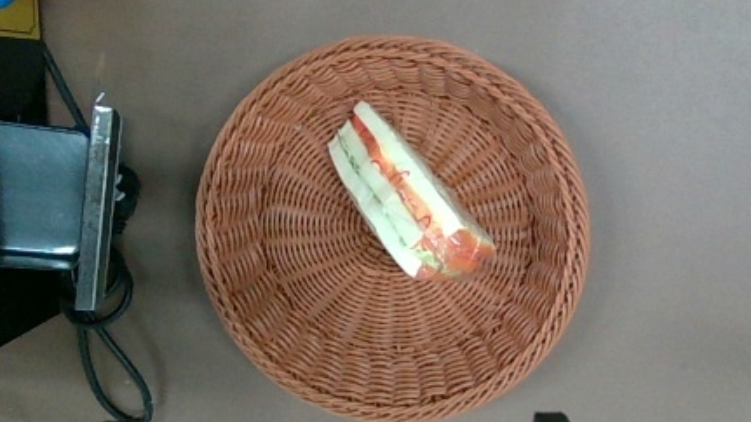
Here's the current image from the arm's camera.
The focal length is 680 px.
Between the basket at [375, 344] and the white-bread sandwich wedge, which is tinier in actual size? The white-bread sandwich wedge
Compared with the white-bread sandwich wedge, is the basket at [375, 344] down or up in the picture? Down
